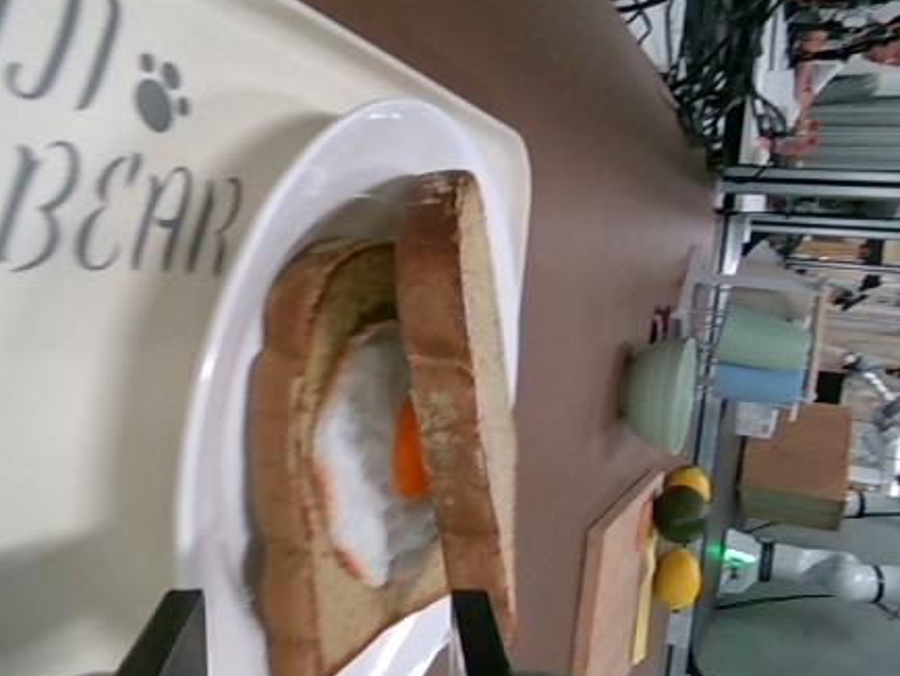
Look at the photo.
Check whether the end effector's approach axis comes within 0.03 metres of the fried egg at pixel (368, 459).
Yes

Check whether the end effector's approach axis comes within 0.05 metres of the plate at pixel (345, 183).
No

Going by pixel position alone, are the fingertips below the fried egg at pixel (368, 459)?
Yes

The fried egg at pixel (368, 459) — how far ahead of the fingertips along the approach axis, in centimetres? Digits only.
8.2

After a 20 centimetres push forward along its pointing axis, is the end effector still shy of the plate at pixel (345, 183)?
No

